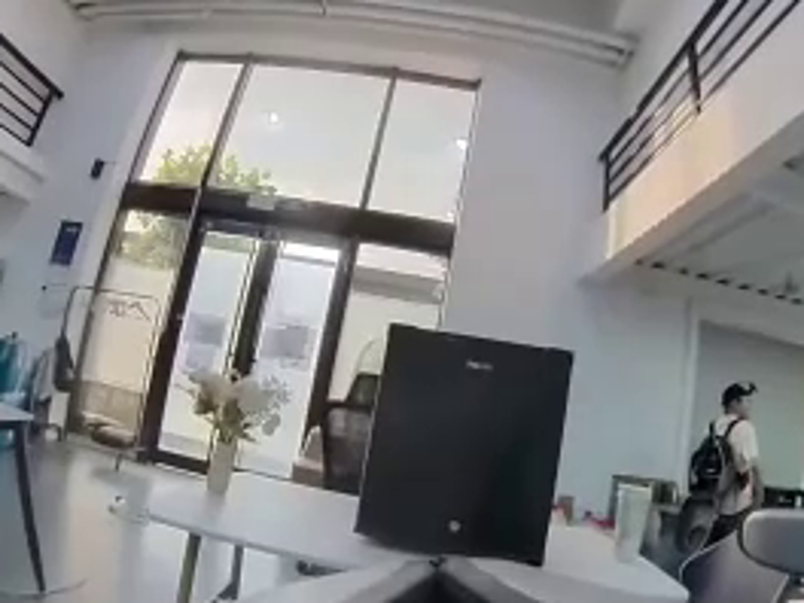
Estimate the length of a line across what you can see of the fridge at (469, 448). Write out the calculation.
True span ~ 40.0 cm
Edges: (373, 434), (557, 461)
Span in the image = sqrt((557 - 373)**2 + (461 - 434)**2) = 186 px
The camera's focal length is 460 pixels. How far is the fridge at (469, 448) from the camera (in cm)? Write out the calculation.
Distance from the camera = focal length * true span / span in the image = 460 * 40.0 / 186 = 98.9 cm
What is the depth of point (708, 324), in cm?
414.3
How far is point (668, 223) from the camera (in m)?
2.634
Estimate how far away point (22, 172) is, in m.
3.637
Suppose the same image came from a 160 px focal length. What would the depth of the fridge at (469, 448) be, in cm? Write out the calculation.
Distance from the camera = focal length * true span / span in the image = 160 * 40.0 / 186 = 34.4 cm
